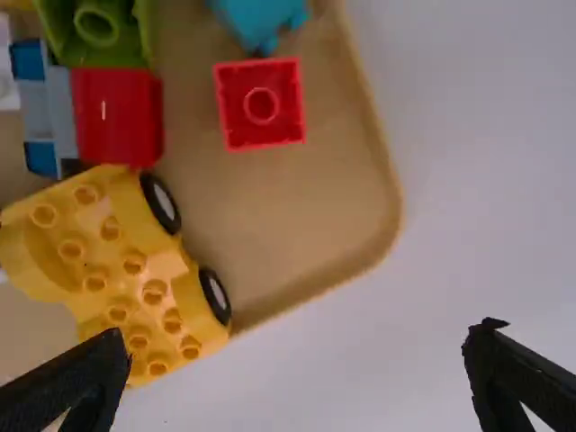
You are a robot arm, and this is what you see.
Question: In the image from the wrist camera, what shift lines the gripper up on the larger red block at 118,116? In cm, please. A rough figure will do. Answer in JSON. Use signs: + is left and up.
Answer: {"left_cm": 6, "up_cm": 5}

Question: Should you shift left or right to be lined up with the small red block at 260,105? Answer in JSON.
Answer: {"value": "left"}

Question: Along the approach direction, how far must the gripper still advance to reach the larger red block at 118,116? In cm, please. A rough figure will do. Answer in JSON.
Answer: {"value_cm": 6}

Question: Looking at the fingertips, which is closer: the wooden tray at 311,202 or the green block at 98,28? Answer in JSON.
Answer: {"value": "wooden tray"}

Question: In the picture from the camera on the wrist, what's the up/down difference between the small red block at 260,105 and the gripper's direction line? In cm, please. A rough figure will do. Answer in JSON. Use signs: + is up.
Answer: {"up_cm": 5}

